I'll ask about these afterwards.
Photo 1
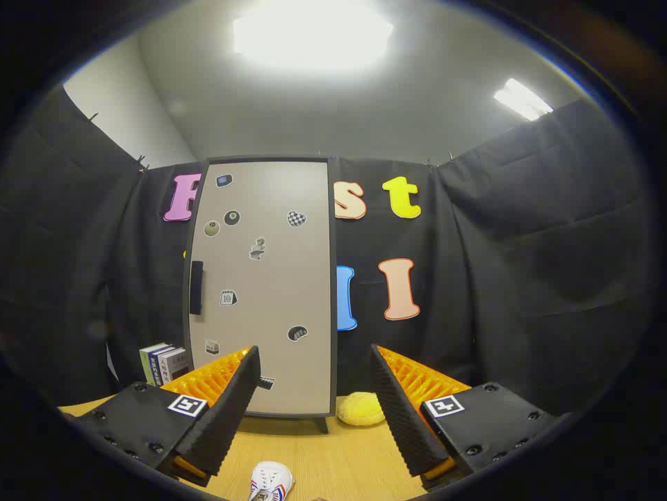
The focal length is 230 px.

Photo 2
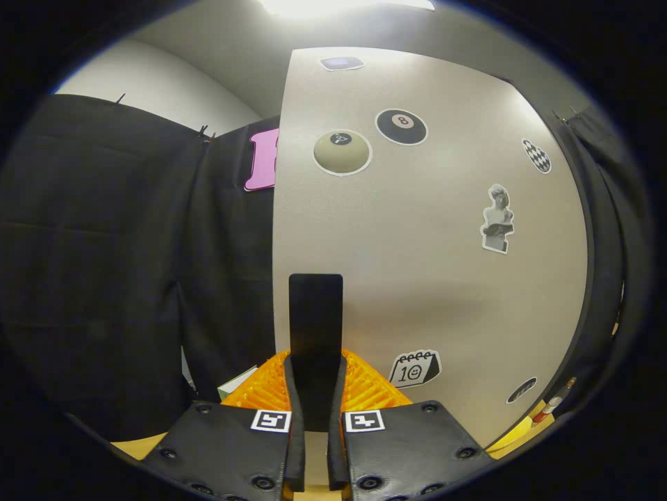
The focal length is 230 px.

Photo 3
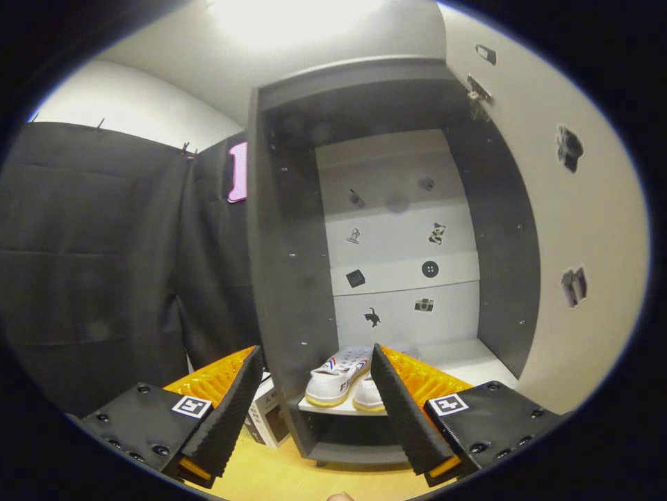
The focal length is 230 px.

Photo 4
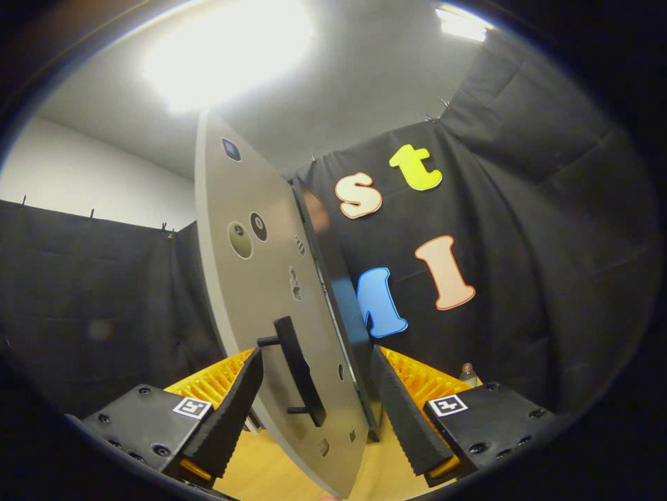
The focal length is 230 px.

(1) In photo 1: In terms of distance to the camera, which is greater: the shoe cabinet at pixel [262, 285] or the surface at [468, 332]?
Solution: surface at [468, 332]
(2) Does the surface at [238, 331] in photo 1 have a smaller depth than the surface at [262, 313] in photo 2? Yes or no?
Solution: yes
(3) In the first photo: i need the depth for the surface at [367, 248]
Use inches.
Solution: 38.6
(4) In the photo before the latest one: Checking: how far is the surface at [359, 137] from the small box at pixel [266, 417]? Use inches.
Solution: 29.9
